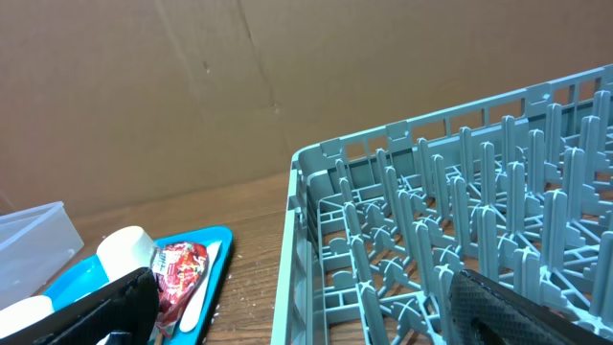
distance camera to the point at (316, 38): 53 centimeters.
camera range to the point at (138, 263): 38 centimeters.
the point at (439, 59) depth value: 53 centimeters.
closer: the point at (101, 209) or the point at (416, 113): The point at (416, 113).
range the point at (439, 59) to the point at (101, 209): 82 centimeters.
